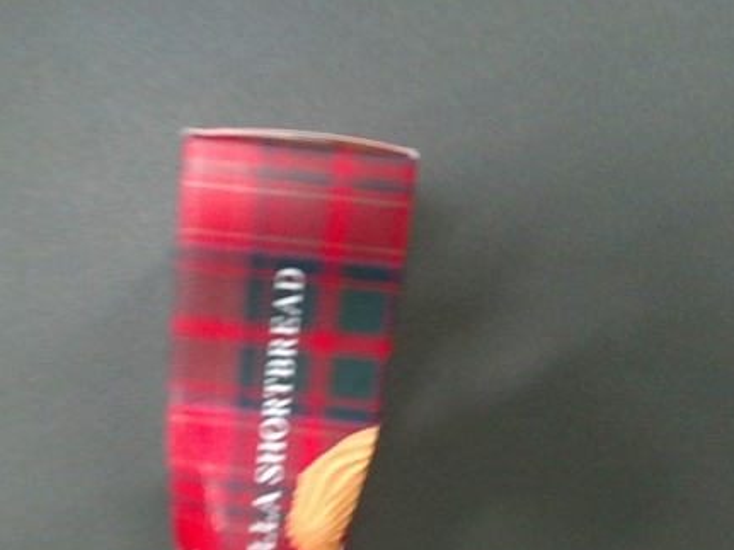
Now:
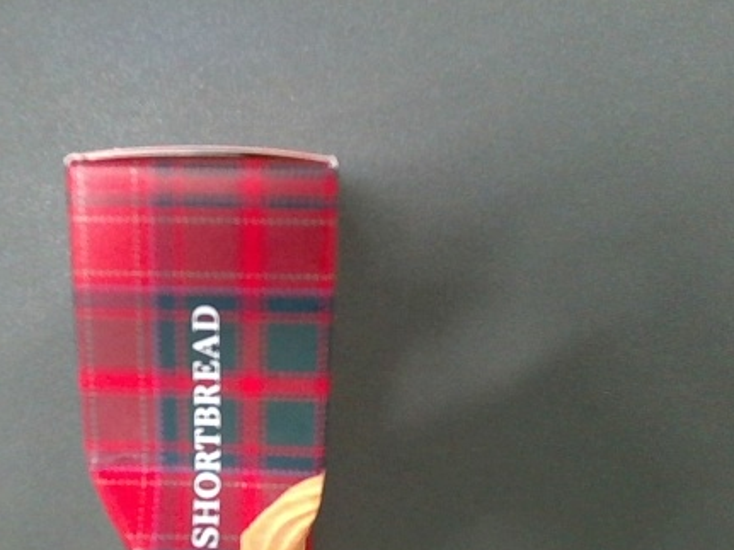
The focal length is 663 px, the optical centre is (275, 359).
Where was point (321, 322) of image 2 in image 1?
moved
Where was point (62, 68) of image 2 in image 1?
[106, 73]
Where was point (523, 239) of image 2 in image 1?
[532, 238]
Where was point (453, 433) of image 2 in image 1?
[464, 419]
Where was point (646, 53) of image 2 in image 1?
[648, 68]
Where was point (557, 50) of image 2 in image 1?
[566, 63]
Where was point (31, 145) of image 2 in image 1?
[75, 143]
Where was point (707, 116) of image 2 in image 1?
[703, 127]
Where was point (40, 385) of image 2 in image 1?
[76, 369]
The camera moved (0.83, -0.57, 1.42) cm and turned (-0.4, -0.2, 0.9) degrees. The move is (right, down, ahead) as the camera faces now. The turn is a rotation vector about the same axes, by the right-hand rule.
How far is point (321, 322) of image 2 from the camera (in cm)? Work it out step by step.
Same point in image 1: it moved, so can't triangulate
Estimated depth ≈ 10.1 cm
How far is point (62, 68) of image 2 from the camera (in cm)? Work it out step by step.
Same point in image 1: (106, 73)
Lens distortion: small
Without the rotation = (106, 73) rotated by (0.4, 0.2, -0.9) degrees = (103, 70)
Shift in x = 103 - 62 = 41 px
Pixels from centre = 103 - 275 = -172 px
Depth = (focal length · move right - pixels from centre · move ahead) / shift = (663 · 0.83 - (-172) · 1.42) / 41 = (550.29 - (-244.24)) / 41 = 794.53 / 41 = 19.4 cm
